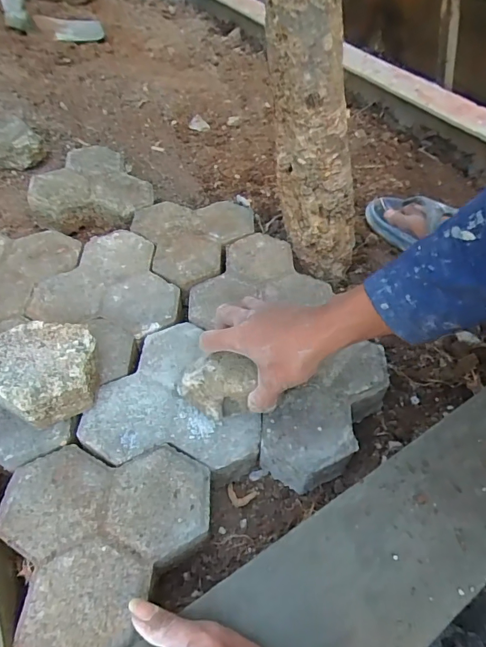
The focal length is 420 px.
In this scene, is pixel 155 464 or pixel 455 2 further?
pixel 455 2

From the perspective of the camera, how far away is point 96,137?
94.0cm

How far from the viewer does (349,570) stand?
0.341 m

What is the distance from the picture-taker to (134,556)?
362 millimetres

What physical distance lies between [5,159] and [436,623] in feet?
3.108

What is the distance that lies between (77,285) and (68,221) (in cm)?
17.8

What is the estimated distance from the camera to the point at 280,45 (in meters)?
0.470

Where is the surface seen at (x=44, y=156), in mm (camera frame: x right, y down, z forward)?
(-393, -331, 823)

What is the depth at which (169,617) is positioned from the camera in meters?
0.299

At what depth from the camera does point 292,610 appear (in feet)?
1.062

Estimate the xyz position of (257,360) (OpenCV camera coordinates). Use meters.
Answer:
(0.013, 0.033, 0.378)

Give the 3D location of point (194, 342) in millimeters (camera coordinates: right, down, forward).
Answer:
(-61, 24, 521)

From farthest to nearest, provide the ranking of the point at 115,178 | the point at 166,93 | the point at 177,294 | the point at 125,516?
1. the point at 166,93
2. the point at 115,178
3. the point at 177,294
4. the point at 125,516

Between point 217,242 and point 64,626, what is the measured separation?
18.92 inches

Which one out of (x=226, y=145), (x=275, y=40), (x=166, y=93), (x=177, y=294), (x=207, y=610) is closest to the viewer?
(x=207, y=610)

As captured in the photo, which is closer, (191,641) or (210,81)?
(191,641)

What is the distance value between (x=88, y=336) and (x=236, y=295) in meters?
0.207

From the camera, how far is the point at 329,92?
0.480 metres

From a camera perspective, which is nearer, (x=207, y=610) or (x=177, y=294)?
(x=207, y=610)

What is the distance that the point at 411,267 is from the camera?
32.2 cm

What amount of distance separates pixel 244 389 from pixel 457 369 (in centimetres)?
30.2

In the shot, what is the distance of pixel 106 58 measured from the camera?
1.223 metres

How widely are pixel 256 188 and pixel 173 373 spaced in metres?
0.478
